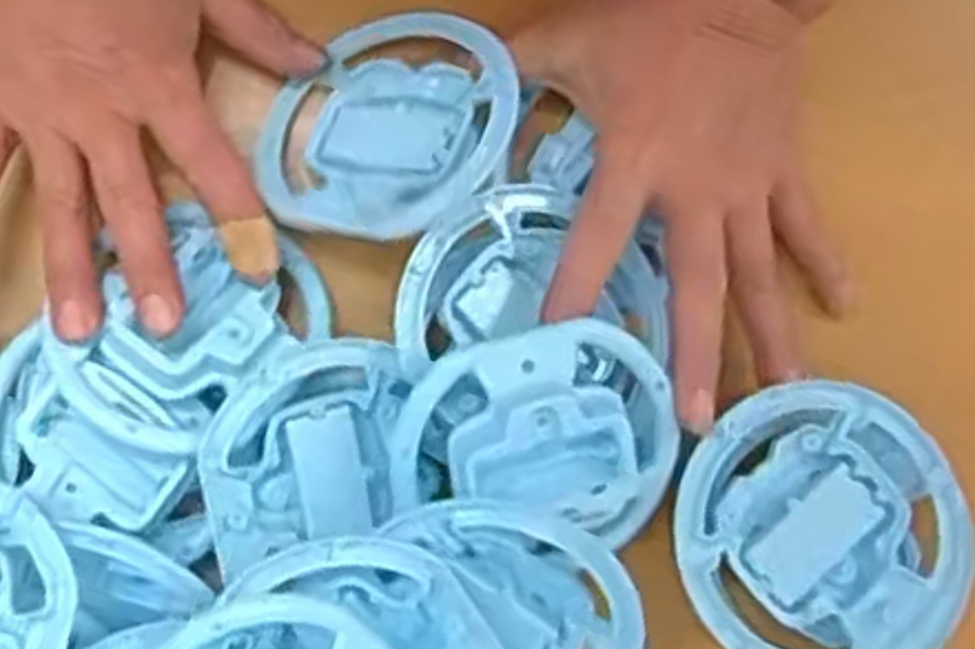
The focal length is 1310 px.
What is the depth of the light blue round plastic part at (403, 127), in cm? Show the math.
Endpoints: (260, 127), (518, 127)
Physical size ~ 9.9 cm
Apparent size = 518 - 260 = 258 px
Depth = focal length * physical size / apparent size = 1310 * 9.9 / 258 = 50.3 cm
